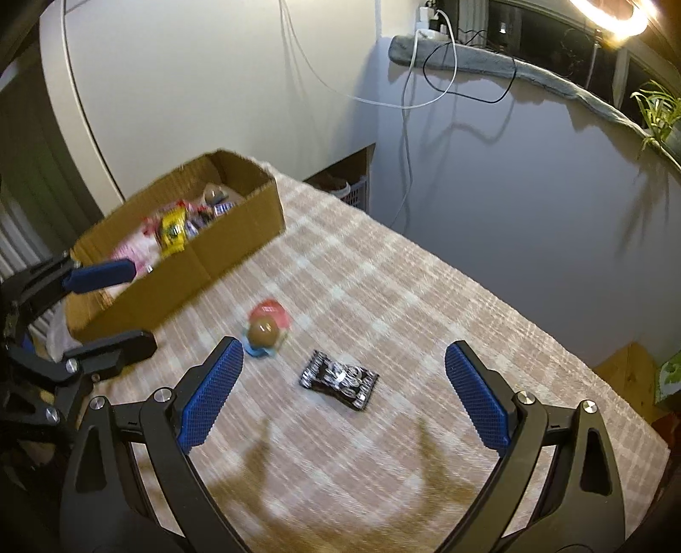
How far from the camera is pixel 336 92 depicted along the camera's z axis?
1.561 ft

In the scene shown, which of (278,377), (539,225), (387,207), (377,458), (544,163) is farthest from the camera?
(387,207)

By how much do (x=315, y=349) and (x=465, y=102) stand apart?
55.6cm

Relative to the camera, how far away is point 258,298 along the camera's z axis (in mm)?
220

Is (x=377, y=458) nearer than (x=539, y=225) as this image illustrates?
Yes

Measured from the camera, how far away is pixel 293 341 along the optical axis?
195 millimetres

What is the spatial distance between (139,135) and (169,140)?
52 mm

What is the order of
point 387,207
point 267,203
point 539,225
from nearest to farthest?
point 267,203 → point 539,225 → point 387,207

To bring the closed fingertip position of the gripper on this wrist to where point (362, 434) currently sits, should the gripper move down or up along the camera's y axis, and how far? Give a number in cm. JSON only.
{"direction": "down", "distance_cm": 7.2}

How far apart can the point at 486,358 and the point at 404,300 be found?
0.277 feet

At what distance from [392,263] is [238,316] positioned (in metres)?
0.145

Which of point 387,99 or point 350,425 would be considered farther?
point 387,99

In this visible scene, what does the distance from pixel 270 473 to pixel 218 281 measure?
176 millimetres

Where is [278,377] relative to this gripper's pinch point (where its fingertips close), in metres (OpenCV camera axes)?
(-0.047, 0.042, 0.048)

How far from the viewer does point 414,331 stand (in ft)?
0.643

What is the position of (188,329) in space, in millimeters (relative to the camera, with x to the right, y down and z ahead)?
(-136, 52, 201)

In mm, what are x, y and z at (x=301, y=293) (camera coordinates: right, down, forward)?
(-34, 20, 222)

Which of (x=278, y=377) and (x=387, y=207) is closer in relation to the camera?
(x=278, y=377)

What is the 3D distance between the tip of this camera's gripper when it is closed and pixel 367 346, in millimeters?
67

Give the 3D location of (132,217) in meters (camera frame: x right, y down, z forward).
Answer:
(-0.267, -0.068, 0.253)

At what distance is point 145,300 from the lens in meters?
0.177

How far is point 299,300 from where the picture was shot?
219mm

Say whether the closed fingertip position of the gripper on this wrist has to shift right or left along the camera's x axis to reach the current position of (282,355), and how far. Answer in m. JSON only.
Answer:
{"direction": "left", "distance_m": 0.046}

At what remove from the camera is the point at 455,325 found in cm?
19.7

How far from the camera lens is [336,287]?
0.225 m

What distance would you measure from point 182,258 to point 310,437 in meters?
0.169

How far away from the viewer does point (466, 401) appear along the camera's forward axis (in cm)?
8.4
